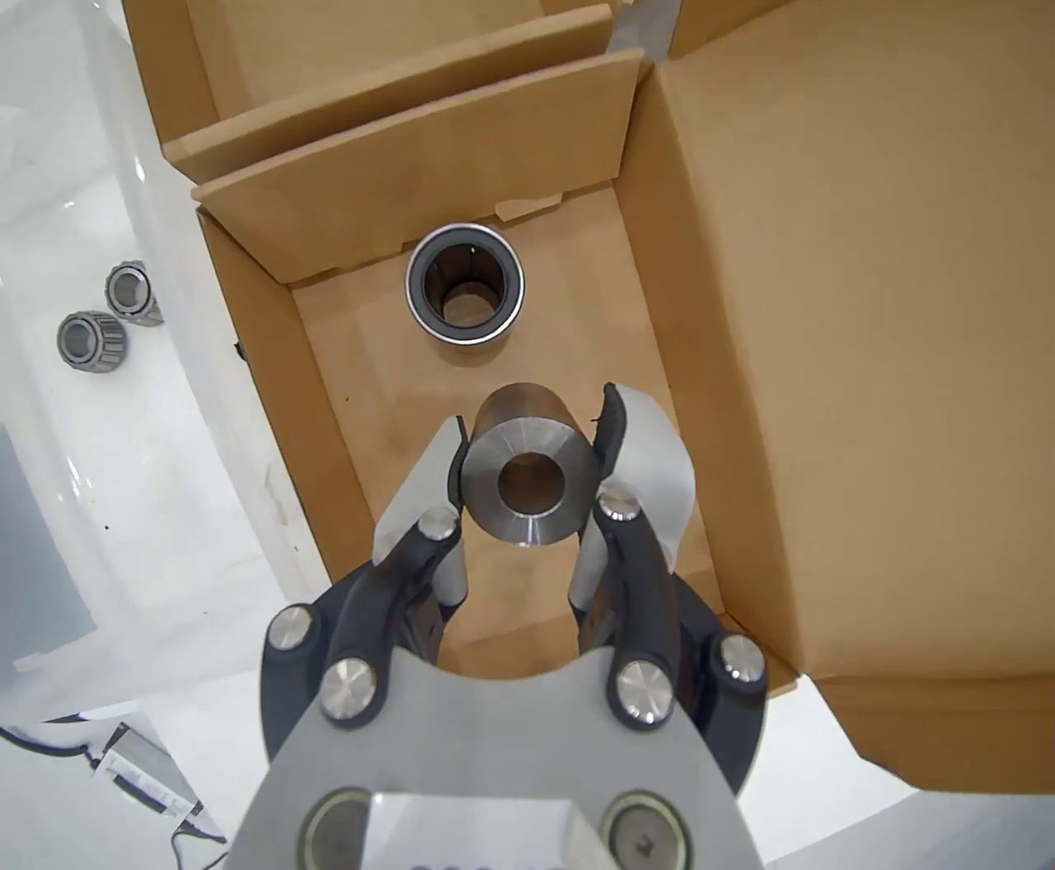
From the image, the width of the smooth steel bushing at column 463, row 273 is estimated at 5.1 cm.
